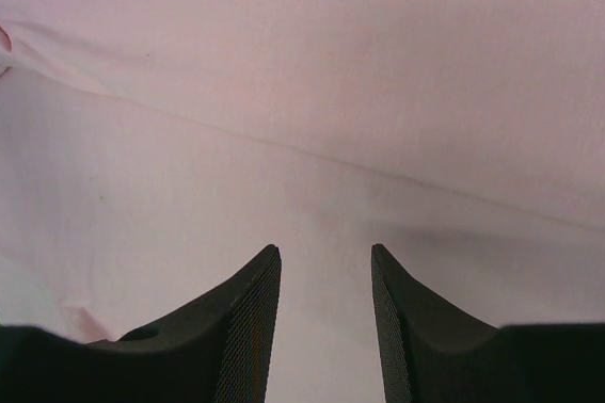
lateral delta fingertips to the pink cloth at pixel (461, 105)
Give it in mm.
right 50
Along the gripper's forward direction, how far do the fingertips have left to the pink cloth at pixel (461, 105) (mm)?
45
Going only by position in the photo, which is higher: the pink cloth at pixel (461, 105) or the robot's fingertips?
the pink cloth at pixel (461, 105)
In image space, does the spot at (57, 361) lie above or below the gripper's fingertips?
below
